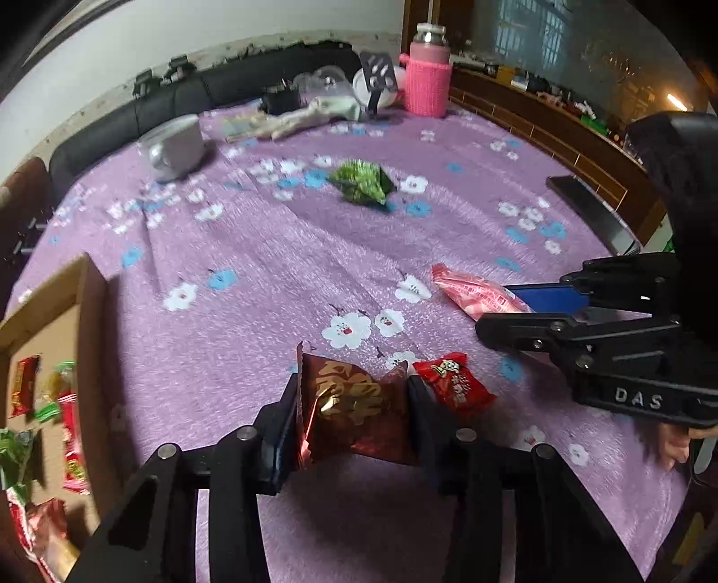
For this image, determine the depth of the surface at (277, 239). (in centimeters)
19.2 cm
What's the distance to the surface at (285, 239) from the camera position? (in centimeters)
19.3 cm
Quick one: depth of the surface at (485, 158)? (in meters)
0.300 m
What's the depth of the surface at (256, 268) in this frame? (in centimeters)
17.7 cm
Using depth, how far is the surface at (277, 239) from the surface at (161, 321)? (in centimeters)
10.2 cm
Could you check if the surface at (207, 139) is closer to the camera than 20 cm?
no
